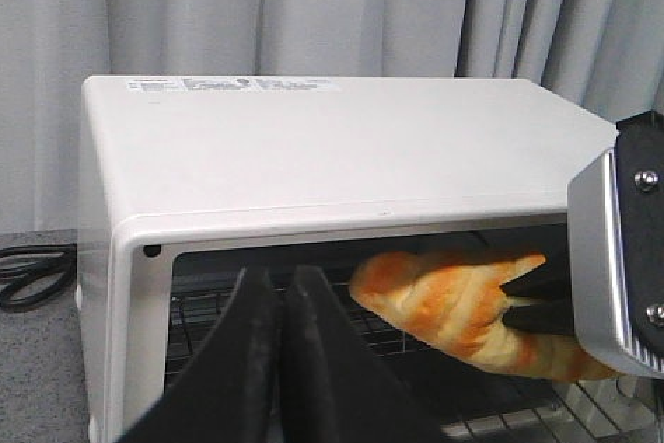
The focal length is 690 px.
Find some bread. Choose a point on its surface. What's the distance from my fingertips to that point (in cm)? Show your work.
Where the fingertips would meet: at (281, 318), depth: about 11.6 cm
Bread: at (440, 296), depth: about 33.4 cm
Ahead = object depth - fingertip depth = 33.4 - 11.6 = 21.8 cm
Right of the fingertips: about 7.6 cm
Down from the fingertips: about 5.1 cm
Total distance = sqrt(ahead^2 + right^2 + down^2) = sqrt(21.8^2 + 7.6^2 + 5.1^2) = 23.6 cm
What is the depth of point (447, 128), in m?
0.440
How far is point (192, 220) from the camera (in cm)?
29.5
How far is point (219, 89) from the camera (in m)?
0.457
